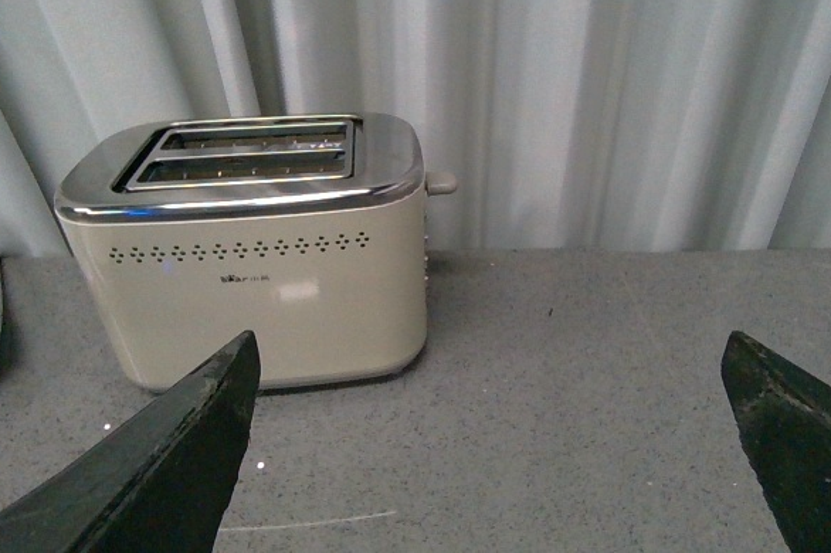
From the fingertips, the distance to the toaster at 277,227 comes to 11 in.
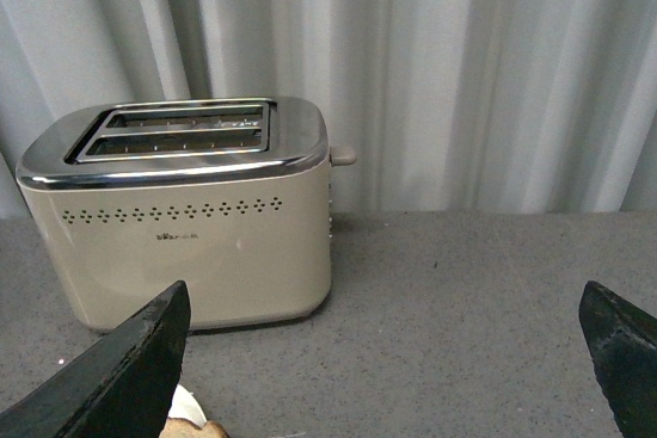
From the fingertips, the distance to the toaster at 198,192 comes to 11 in.
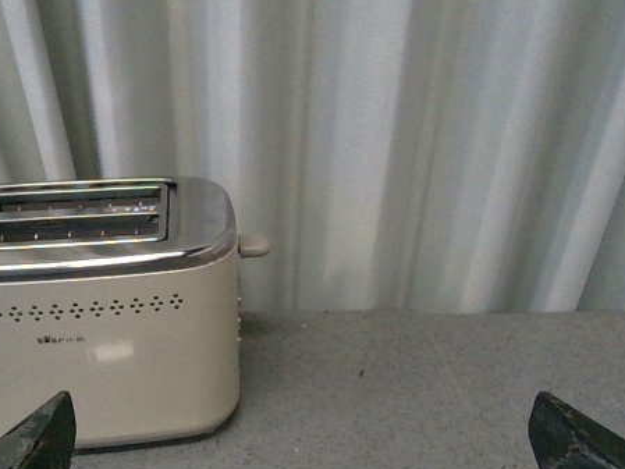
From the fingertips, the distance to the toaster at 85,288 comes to 11 in.
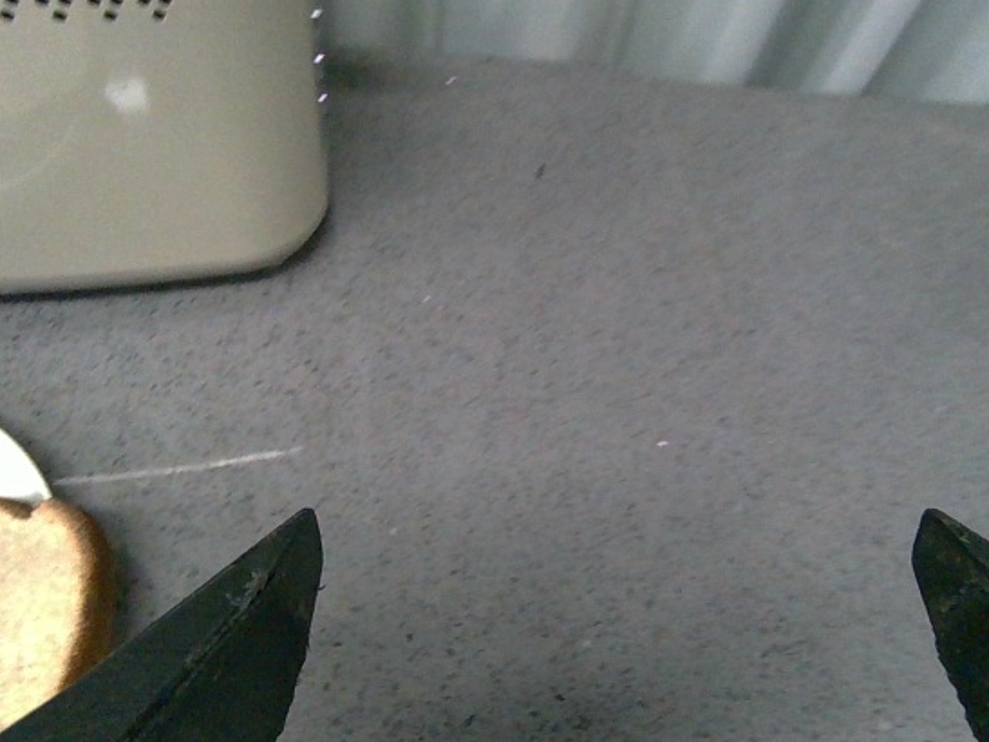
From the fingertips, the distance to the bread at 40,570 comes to 9 in.
